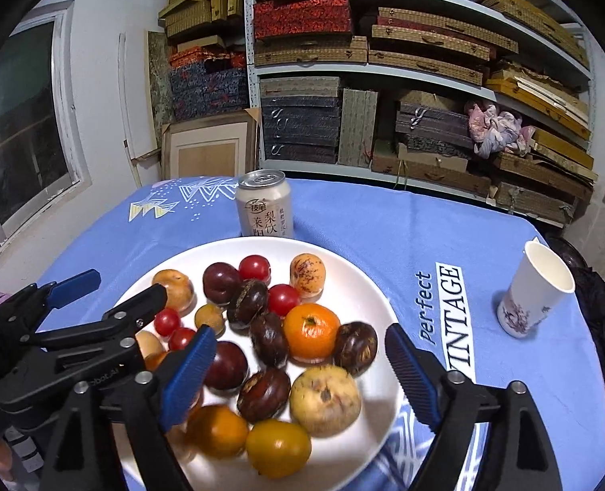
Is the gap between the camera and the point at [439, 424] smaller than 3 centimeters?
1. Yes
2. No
2
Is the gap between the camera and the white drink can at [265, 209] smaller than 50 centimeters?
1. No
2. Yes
2
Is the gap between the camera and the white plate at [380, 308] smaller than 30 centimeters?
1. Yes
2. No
1
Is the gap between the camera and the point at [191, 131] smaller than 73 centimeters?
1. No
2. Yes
1
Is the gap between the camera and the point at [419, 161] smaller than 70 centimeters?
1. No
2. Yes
1
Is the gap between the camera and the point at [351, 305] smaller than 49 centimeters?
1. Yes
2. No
1
